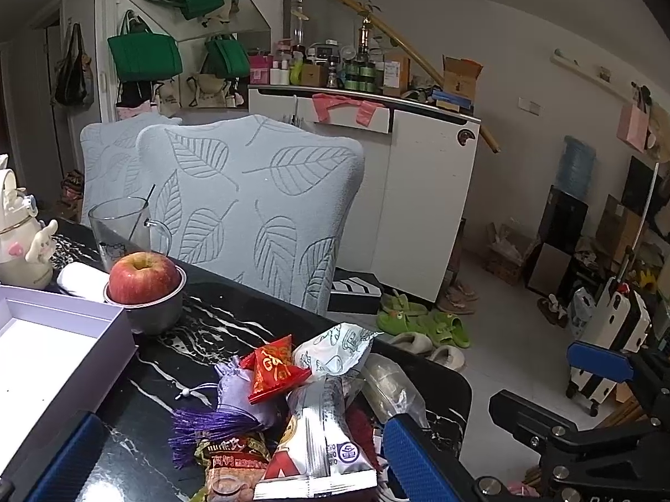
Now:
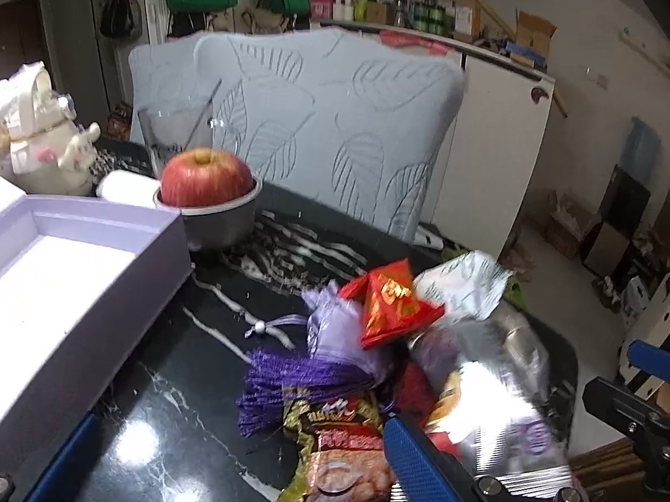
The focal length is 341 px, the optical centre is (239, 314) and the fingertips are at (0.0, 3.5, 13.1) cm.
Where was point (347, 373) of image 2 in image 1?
[237, 420]
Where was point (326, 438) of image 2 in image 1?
[217, 460]
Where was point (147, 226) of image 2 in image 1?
[100, 317]
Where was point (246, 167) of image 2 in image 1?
[174, 266]
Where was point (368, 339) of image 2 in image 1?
[253, 397]
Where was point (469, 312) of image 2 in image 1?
[329, 371]
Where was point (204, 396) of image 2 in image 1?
[148, 443]
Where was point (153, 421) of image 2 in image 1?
[114, 462]
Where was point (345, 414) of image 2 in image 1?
[238, 447]
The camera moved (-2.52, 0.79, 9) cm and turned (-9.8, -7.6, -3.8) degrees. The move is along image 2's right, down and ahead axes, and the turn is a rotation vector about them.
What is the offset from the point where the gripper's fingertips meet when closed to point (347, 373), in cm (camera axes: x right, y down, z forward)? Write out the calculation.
Match in image 1: (237, 420)
Lens distortion: too large to triangulate
Depth ≈ 16.1 cm
Right of the camera ≈ 5.3 cm
Down from the camera ≈ 2.9 cm
From the fingertips = (right, down, depth) - fingertips = (5.3, 2.9, 16.1) - (0.0, 3.5, 13.1) = (5.3, -0.6, 3.0) cm
Between the fingers? no
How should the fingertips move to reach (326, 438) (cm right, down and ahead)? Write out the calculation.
Match in image 1: (217, 460)
Lens distortion: too large to triangulate
Depth ≈ 12.6 cm
Right of the camera ≈ 3.4 cm
Down from the camera ≈ 4.9 cm
From the fingertips = (right, down, depth) - fingertips = (3.4, 4.9, 12.6) - (0.0, 3.5, 13.1) = (3.4, 1.4, -0.5) cm
Between the fingers? maybe
